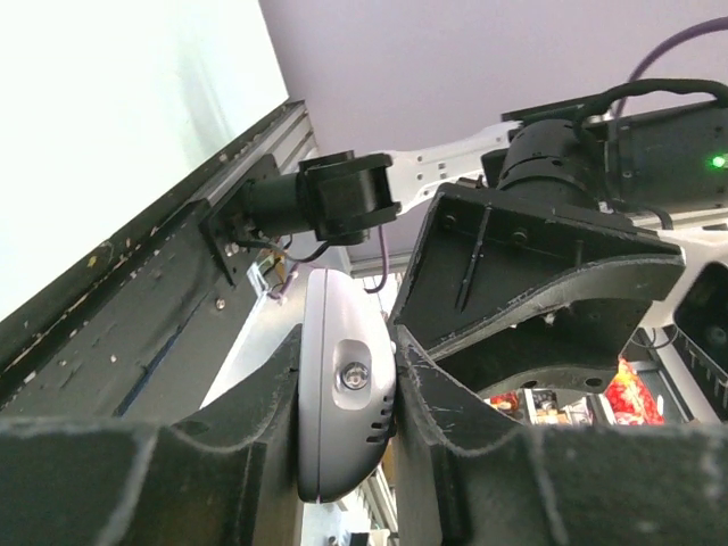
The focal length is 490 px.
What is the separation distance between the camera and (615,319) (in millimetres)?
221

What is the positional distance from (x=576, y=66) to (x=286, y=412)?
29.16 inches

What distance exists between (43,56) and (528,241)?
0.30m

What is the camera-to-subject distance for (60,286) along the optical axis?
0.923 feet

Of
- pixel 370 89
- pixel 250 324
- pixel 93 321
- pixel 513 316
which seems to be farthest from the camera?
pixel 370 89

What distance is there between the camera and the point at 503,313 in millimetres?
181

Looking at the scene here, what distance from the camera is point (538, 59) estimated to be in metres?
0.68

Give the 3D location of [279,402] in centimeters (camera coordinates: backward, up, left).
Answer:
(-8.9, -2.4, 1.6)

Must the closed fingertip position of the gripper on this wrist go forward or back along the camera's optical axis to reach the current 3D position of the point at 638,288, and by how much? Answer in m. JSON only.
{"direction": "forward", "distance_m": 0.043}

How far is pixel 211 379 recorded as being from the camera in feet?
1.33

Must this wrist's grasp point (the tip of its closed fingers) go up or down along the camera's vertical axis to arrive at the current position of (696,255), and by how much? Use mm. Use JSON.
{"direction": "up", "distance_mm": 27}

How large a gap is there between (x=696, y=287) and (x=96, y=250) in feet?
1.10

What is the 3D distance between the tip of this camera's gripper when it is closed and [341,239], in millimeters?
333

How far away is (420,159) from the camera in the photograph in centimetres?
48.6

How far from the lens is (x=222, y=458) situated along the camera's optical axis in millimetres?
47

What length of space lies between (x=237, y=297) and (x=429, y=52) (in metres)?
0.46

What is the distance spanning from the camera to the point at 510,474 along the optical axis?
1.75 inches

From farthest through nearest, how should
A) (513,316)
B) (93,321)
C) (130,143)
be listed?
(130,143) > (93,321) > (513,316)

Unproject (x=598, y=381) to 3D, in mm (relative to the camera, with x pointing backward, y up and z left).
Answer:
(-234, -52, -112)

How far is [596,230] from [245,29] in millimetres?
547

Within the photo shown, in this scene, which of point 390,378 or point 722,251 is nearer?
point 390,378

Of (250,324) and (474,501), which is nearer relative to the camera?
(474,501)

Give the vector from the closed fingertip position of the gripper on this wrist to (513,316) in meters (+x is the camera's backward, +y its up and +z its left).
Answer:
(-0.034, 0.003, -0.059)

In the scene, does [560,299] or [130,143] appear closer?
[560,299]

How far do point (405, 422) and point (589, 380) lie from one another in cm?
17.1

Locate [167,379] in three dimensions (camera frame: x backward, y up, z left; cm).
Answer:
(-35.3, -7.8, 14.3)

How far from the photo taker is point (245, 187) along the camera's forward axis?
49.9 cm
